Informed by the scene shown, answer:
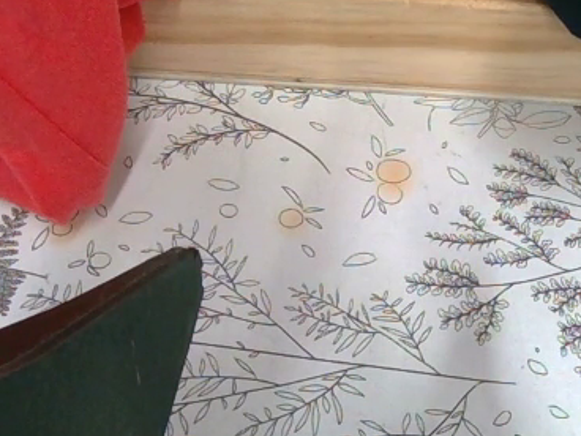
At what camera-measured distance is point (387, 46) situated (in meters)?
0.25

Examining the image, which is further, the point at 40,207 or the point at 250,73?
the point at 250,73

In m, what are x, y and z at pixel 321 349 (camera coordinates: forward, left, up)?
(0.219, -0.011, -0.041)

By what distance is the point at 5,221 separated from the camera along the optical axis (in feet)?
0.83

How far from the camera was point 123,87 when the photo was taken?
0.20 m

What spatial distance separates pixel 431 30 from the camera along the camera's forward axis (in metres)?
0.23

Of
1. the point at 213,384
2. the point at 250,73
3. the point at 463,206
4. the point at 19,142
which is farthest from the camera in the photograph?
the point at 250,73

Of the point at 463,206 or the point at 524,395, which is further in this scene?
the point at 463,206

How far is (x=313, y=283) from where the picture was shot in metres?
0.23

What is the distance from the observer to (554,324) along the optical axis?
0.710 ft

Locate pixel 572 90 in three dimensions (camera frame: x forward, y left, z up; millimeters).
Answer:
(257, -113, 51)

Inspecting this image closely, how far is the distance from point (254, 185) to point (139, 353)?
133 mm

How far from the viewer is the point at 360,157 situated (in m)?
0.26

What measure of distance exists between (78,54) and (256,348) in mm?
101

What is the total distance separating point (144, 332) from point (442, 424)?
11.3 centimetres

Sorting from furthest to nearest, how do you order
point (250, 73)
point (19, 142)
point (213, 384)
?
1. point (250, 73)
2. point (213, 384)
3. point (19, 142)

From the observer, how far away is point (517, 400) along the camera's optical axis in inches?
8.09

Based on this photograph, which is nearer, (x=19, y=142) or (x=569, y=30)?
(x=19, y=142)

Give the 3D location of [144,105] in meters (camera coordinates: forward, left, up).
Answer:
(0.274, 0.055, 0.044)

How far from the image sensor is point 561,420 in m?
0.20

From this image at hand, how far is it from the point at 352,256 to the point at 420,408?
0.183 feet

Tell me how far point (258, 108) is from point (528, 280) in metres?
0.12

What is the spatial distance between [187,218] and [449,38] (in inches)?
4.45
